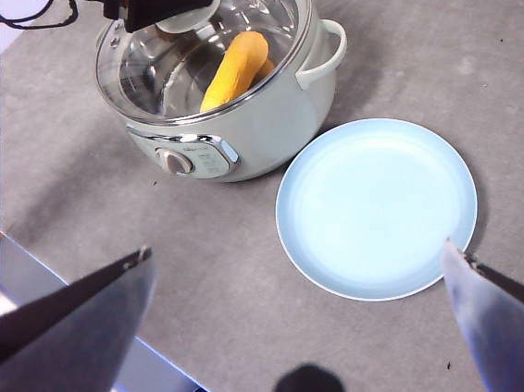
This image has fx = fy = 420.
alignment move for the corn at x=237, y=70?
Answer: Shift it 7.0 centimetres left and 1.8 centimetres up.
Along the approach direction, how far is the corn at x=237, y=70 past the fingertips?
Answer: 34.8 centimetres from the fingertips.
